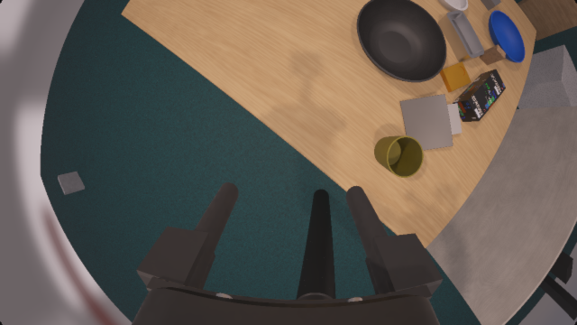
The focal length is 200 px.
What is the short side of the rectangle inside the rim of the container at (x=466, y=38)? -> 1.7 inches
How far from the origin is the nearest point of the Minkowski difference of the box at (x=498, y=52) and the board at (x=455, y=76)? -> 2.8 inches
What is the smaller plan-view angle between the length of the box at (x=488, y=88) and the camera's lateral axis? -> 39 degrees
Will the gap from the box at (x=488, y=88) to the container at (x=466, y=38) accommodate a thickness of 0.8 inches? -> Yes
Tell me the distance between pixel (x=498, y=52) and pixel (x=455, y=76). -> 4.8 inches
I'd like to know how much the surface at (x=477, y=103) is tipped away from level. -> 1 degree
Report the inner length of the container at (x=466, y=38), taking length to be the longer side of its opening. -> 3.3 inches
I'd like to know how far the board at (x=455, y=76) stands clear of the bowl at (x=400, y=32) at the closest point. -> 1.2 inches
